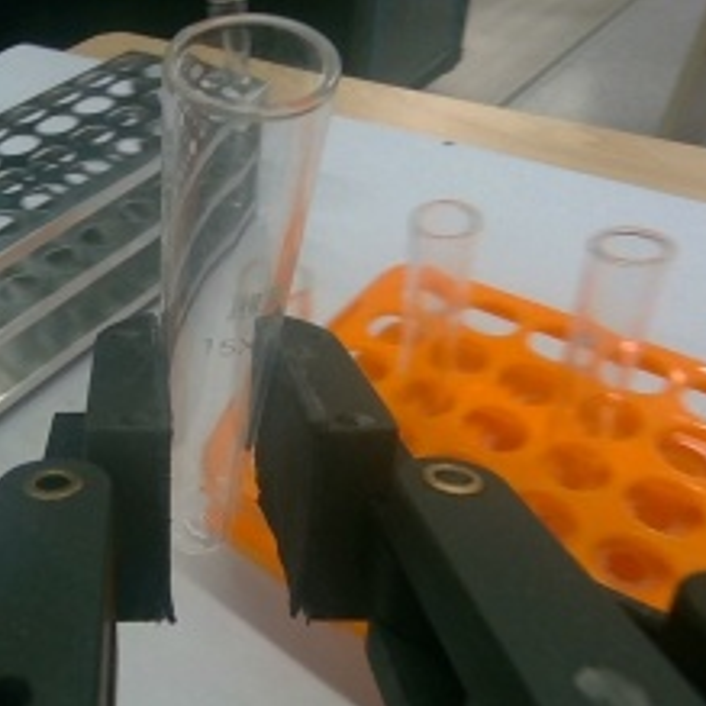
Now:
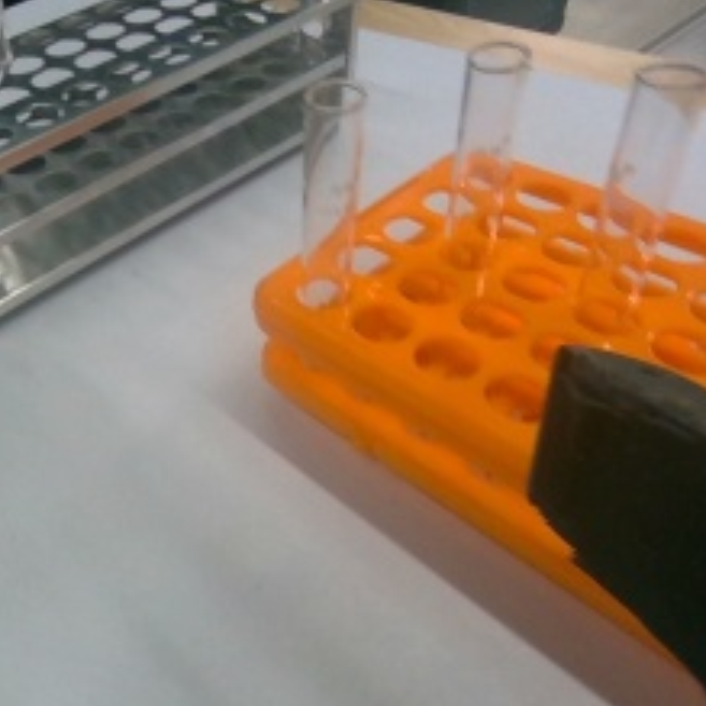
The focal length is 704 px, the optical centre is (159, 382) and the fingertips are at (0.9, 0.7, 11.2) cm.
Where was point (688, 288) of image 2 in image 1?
[653, 424]
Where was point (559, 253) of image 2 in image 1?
[519, 388]
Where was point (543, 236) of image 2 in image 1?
[500, 368]
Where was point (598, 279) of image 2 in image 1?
[563, 418]
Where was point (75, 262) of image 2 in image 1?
[4, 399]
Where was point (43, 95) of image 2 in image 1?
out of view
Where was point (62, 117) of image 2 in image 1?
out of view
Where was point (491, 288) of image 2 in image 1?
[453, 437]
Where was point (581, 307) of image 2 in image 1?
[550, 456]
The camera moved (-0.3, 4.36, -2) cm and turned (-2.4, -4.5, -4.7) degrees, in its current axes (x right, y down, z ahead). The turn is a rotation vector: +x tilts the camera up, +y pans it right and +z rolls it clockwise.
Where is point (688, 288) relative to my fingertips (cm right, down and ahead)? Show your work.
Same point in image 1: (653, 424)
Lens distortion: small
Without the rotation = (653, 424) rotated by (2.4, 4.5, 4.7) degrees = (734, 441)
Parallax in y = 441 − 288 = 153 px
Pixels from centre = 441 − 382 = 59 px
Depth = (focal length × move down − pixels from centre × move ahead) ÷ parallax = (704 × 4.36 − 59 × (-2)) ÷ 153 = (3069.44 − (-118)) ÷ 153 = 3187.44 ÷ 153 = 20.8 cm
Right of the camera ≈ 15.8 cm
Down from the camera ≈ -2.8 cm
Offset = (right, down, depth) − fingertips = (15.8, -2.8, 20.8) − (0.9, 0.7, 11.2) = (14.9, -3.5, 9.6) cm
Would the fingertips close on that exact spot? no
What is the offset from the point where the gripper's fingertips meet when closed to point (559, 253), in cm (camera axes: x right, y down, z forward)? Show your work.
Same point in image 1: (519, 388)
Lens distortion: small
Without the rotation = (519, 388) rotated by (2.4, 4.5, 4.7) degrees = (591, 391)
Parallax in y = 391 − 253 = 138 px
Pixels from centre = 391 − 382 = 9 px
Depth = (focal length × move down − pixels from centre × move ahead) ÷ parallax = (704 × 4.36 − 9 × (-2)) ÷ 138 = (3069.44 − (-18)) ÷ 138 = 3087.44 ÷ 138 = 22.4 cm
Right of the camera = (x − centre x) × depth ÷ focal length = (559 − 159) × 22.4 ÷ 704 = 12.7 cm
Down from the camera = (y − centre y) × depth ÷ focal length = (253 − 382) × 22.4 ÷ 704 = -4.1 cm
Offset = (right, down, depth) − fingertips = (12.7, -4.1, 22.4) − (0.9, 0.7, 11.2) = (11.8, -4.8, 11.2) cm
Would the fingertips close on that exact spot? no
